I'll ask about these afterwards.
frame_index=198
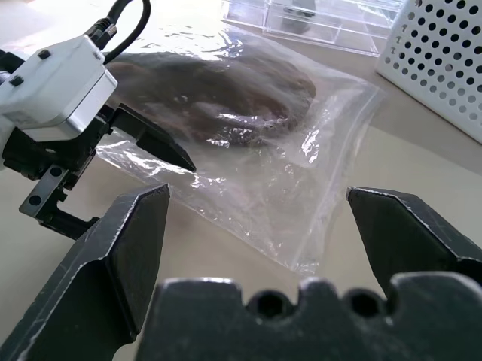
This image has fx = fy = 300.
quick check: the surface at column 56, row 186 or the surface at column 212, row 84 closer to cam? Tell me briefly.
The surface at column 56, row 186 is nearer.
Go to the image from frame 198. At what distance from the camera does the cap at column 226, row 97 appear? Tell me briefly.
29.6 centimetres.
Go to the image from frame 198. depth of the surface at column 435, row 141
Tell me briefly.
31.2 centimetres from the camera.
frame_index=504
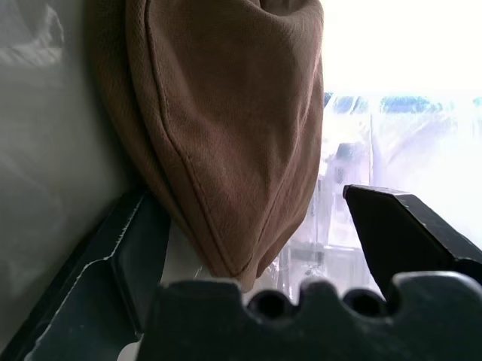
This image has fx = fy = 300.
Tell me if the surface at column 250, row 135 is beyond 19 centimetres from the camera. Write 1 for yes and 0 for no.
0
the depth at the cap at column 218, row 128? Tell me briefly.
Estimated at 9.1 centimetres.
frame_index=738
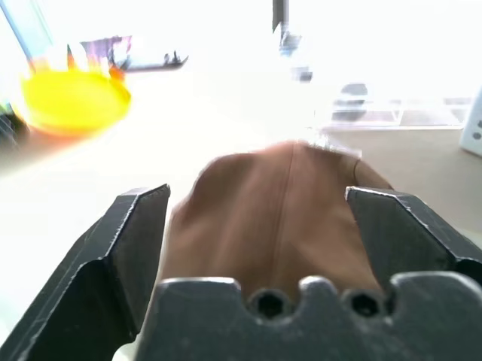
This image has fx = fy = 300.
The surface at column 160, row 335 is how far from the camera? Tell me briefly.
Around 4.4 centimetres.
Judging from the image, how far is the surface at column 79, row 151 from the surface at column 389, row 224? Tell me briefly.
approx 42.8 centimetres
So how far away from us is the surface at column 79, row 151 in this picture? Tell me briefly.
Its depth is about 41.3 centimetres.
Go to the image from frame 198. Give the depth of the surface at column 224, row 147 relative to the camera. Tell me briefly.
26.2 centimetres or so.
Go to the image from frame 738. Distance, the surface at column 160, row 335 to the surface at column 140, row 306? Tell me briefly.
Approximately 2.9 centimetres.
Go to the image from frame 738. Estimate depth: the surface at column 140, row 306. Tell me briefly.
Estimated at 7.0 centimetres.
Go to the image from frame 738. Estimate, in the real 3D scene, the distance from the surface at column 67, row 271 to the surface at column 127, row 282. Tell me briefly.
Approximately 1.3 centimetres.
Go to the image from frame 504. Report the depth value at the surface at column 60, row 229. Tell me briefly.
The depth is 6.8 centimetres.
